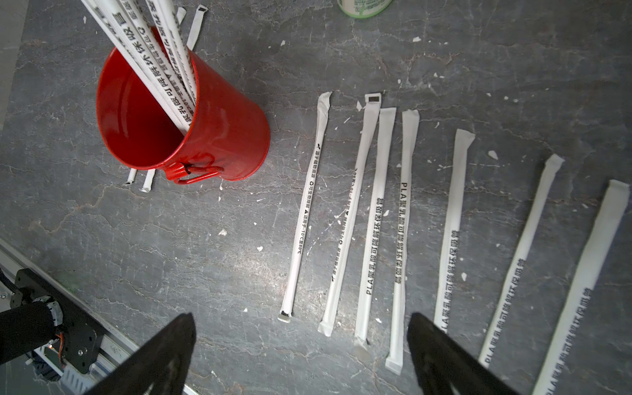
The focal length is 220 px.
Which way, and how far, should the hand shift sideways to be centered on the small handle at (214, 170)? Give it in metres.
Left 0.076 metres

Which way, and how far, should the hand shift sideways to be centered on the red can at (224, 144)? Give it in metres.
Left 0.066 metres

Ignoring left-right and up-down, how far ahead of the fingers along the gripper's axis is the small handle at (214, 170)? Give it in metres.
Approximately 0.109 metres

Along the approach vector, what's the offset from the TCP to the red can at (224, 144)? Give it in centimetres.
Approximately 11.6 centimetres

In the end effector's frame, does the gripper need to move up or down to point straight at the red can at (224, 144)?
Up

